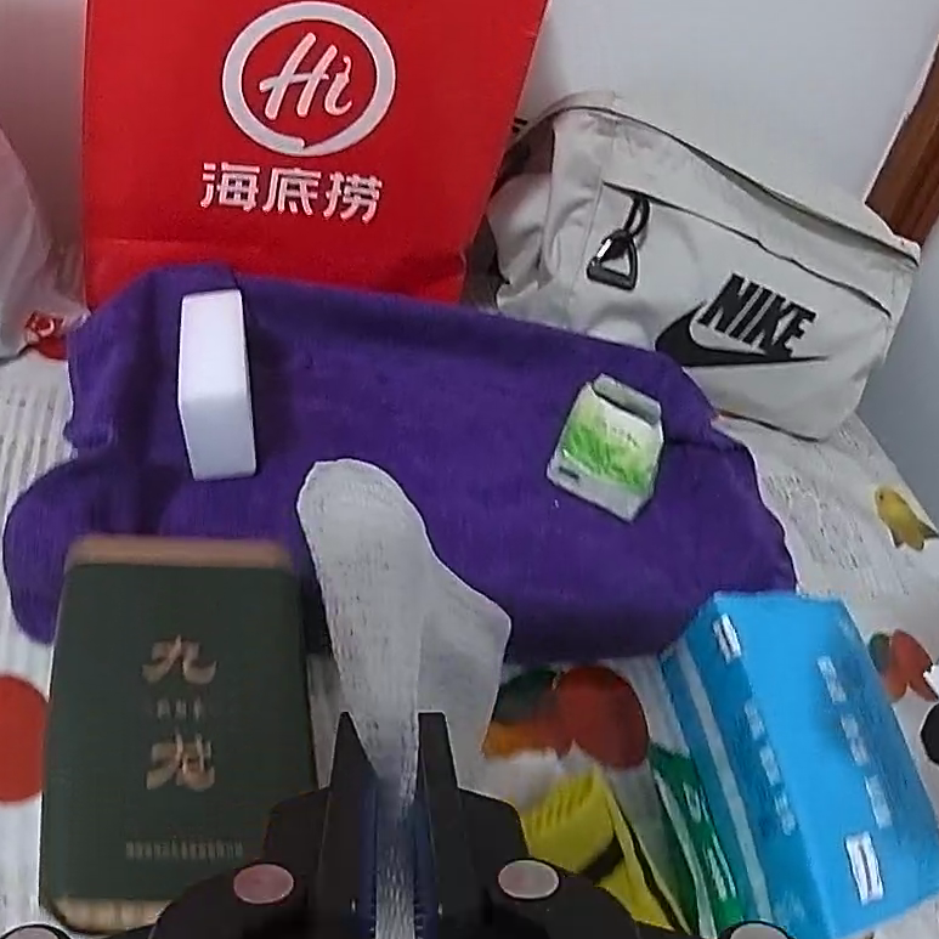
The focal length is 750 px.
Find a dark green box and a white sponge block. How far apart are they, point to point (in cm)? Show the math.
Dark green box: pixel (175, 720), depth ≈ 20.0 cm
White sponge block: pixel (215, 382), depth ≈ 30.3 cm
Gap across the image ≈ 11.8 cm
Depth gap = 30.3 - 20.0 = 10.3 cm
Total distance = √(gap across the image² + depth gap²) = √(11.8² + 10.3²) = 15.7 cm
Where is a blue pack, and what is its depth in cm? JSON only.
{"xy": [801, 757], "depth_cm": 24.9}
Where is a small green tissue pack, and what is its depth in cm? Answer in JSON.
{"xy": [611, 450], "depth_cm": 38.9}
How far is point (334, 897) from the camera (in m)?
0.072
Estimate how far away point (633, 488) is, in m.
0.374
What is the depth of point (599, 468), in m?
0.377
